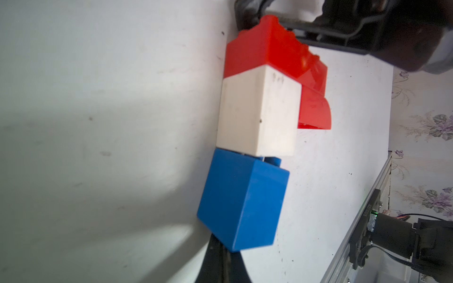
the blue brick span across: 4 centimeters
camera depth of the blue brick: 7 centimeters
